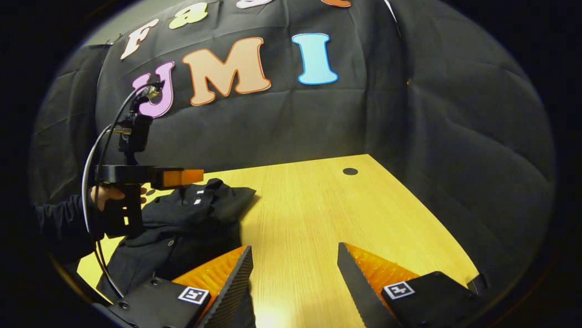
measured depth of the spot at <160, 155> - 77 centimetres
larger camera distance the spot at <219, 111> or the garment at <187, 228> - The spot at <219, 111>
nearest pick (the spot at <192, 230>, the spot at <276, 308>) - The spot at <276, 308>
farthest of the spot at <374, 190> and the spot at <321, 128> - The spot at <321, 128>
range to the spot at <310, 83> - 68 centimetres
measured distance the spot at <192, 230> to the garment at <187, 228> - 2 centimetres
